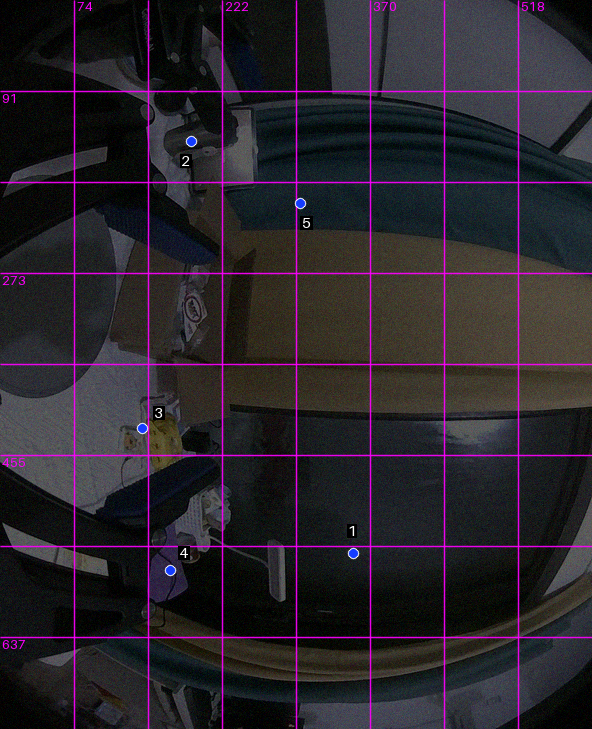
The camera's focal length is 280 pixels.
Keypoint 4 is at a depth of 43.2 centimetres.
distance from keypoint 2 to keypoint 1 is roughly 120.1 centimetres
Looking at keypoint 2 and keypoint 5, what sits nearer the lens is keypoint 2.
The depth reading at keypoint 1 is 73.7 centimetres.
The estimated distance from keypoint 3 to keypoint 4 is 31.9 centimetres.
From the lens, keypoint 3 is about 49.9 centimetres away.
